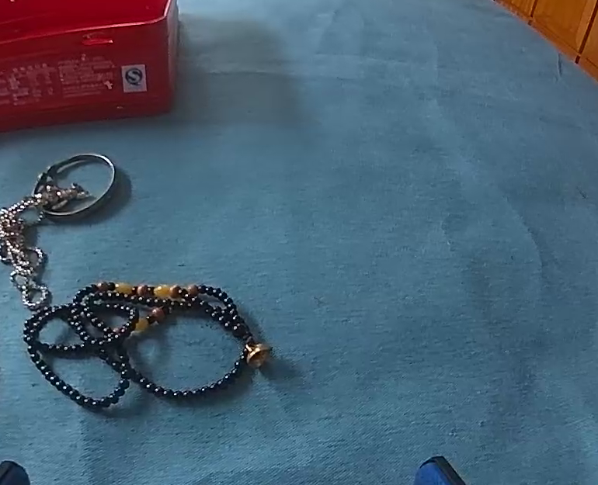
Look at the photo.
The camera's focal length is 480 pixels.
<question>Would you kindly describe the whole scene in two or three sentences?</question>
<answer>A few pieces of jewellery lie on a blue cloth-covered surface, including a looped string of dark beads with a small gold-coloured pendant, and a silver-coloured chain beside a metal ring-shaped piece. Part of a red container with pale printing is visible at the upper left. Two blue and black tips, probably the gripper's, show at the bottom edge.</answer>
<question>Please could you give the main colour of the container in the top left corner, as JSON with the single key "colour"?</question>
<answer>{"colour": "red"}</answer>
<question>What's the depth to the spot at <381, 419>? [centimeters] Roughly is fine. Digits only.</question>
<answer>18</answer>
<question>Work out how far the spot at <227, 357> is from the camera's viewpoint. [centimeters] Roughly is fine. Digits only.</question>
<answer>19</answer>
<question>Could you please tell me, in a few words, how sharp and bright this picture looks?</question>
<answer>Slightly soft and rather dim.</answer>
